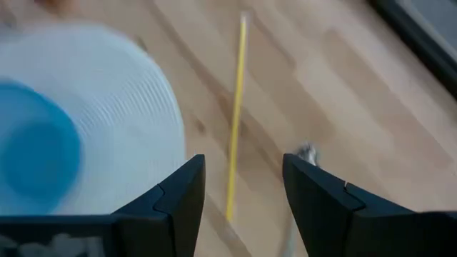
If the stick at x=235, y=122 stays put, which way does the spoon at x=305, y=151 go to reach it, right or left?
Left.

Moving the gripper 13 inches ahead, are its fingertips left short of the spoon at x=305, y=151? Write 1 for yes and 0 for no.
0

